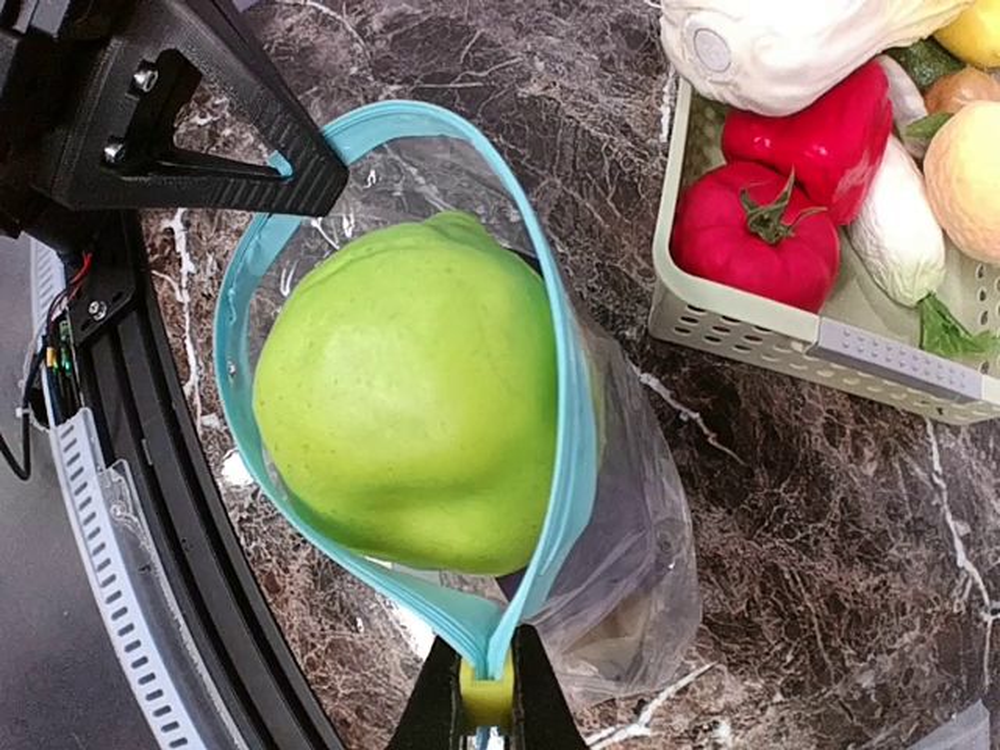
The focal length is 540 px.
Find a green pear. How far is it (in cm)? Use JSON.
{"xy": [403, 382], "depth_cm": 7.6}
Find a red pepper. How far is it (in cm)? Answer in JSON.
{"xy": [832, 141], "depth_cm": 17.7}
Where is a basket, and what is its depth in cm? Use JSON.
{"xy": [860, 350], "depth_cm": 15.5}
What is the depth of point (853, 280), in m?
0.241
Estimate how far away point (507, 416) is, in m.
0.078
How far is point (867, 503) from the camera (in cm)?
21.5
